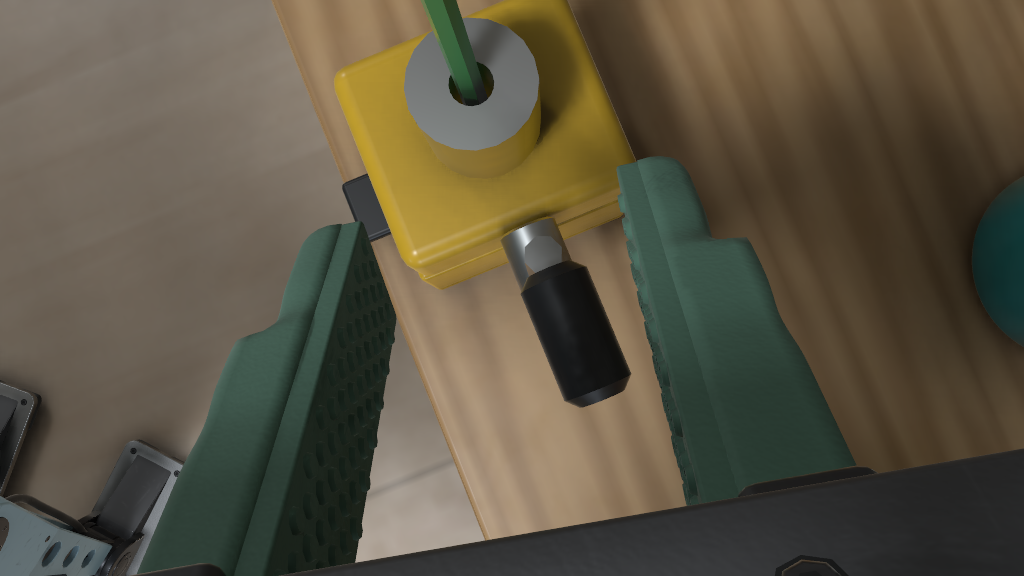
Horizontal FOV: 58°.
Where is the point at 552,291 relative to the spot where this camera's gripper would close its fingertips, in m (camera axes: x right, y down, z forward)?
(0.012, 0.008, 0.072)

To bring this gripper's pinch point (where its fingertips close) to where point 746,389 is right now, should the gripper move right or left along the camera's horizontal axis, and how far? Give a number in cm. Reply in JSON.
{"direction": "right", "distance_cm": 2.5}

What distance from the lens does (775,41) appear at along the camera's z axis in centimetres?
37.1

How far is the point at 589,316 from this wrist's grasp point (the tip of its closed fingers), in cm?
7.6

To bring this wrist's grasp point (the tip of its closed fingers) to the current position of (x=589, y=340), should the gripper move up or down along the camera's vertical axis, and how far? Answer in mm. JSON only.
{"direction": "down", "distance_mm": 20}

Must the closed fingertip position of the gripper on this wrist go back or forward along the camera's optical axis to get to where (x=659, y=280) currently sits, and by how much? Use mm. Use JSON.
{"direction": "back", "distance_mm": 38}

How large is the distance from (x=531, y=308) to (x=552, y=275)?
0.010 meters

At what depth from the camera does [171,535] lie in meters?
0.094

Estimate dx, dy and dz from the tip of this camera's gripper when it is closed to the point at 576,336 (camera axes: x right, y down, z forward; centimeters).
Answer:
(1.7, 1.9, 7.0)

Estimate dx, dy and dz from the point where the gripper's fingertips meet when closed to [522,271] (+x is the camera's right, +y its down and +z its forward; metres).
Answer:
(0.005, 0.002, 0.125)

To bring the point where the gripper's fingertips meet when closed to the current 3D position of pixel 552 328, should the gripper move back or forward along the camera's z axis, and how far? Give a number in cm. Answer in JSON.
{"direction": "forward", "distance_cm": 7.2}

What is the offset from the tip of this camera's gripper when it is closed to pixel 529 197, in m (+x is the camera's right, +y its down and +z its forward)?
(0.007, -0.021, 0.133)

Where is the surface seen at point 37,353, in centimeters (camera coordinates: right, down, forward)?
(-64.4, 8.9, 125.4)

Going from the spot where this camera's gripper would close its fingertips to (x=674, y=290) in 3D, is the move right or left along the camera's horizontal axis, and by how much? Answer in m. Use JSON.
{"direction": "right", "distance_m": 0.021}

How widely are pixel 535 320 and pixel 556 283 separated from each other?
0.012 m

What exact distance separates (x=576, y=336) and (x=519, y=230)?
0.062m

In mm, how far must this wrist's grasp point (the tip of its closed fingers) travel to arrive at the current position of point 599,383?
79

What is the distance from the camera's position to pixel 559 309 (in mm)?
224

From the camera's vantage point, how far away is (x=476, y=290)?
0.369 m

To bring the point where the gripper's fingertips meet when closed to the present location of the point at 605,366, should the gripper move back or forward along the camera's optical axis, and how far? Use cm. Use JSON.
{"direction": "forward", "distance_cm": 7.0}
